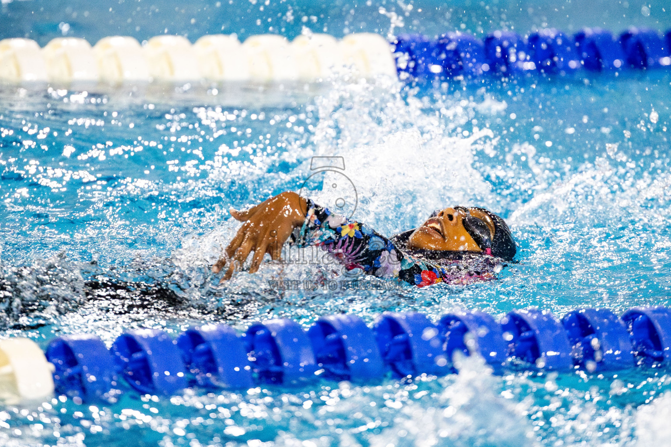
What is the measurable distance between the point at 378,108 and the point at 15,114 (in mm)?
2258

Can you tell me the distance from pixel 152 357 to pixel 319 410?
45cm

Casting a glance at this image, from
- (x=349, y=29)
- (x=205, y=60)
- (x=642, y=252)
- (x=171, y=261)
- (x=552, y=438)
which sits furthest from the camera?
(x=349, y=29)

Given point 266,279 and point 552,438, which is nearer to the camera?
point 552,438

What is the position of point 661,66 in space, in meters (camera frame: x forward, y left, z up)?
(11.04, -2.60, 1.25)

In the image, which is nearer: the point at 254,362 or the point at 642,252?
the point at 254,362

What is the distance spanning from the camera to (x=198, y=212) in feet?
20.8

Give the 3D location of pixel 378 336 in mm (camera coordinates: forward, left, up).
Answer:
(4039, -126, -330)

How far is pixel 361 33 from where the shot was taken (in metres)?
11.2

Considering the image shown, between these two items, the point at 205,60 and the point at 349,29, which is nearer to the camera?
the point at 205,60

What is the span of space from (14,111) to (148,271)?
3888 millimetres

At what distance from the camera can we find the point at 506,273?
17.5ft

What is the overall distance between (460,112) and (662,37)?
9.21 ft

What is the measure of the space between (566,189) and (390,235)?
1559 millimetres

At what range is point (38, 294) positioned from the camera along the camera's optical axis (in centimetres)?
415

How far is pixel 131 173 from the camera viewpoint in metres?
7.11

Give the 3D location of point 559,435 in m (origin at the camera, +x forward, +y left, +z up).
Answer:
(3.46, -0.56, -0.53)

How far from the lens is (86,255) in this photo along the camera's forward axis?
5.23m

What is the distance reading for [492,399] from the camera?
3.57 metres

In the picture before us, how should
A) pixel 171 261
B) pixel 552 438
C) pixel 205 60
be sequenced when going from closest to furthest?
pixel 552 438 → pixel 171 261 → pixel 205 60

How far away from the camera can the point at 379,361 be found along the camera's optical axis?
3.84 meters

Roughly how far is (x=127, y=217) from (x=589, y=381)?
276 centimetres

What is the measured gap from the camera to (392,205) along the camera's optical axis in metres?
6.64
